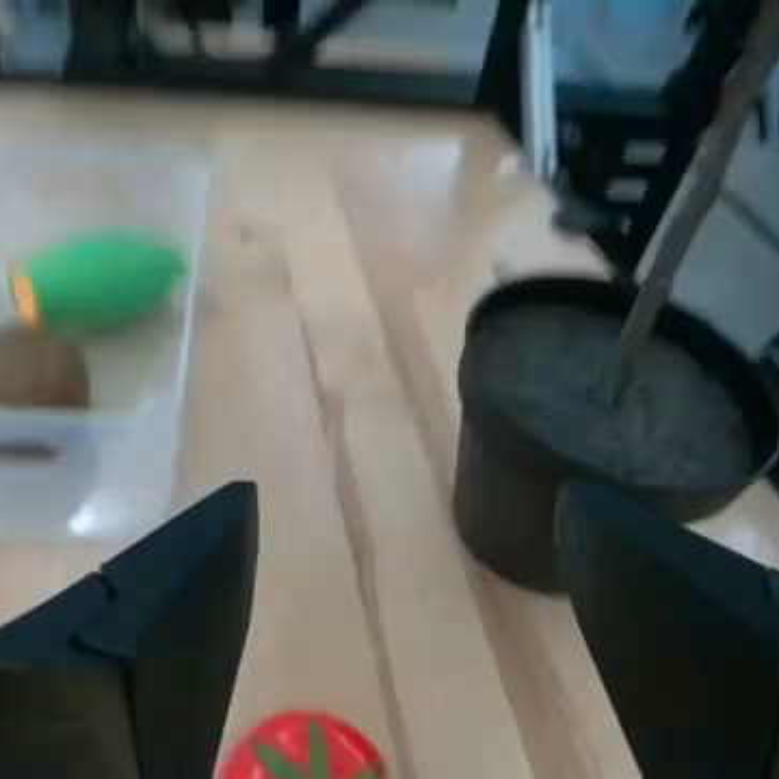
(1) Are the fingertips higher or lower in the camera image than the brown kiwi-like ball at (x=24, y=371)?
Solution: The fingertips are lower in the camera image.
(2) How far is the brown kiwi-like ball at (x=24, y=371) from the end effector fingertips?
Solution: The fingertips are 23.3 cm from the brown kiwi-like ball at (x=24, y=371).
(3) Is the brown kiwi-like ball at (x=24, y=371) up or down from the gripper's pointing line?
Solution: In the gripper frame, the vertical direction toward the brown kiwi-like ball at (x=24, y=371) is down.
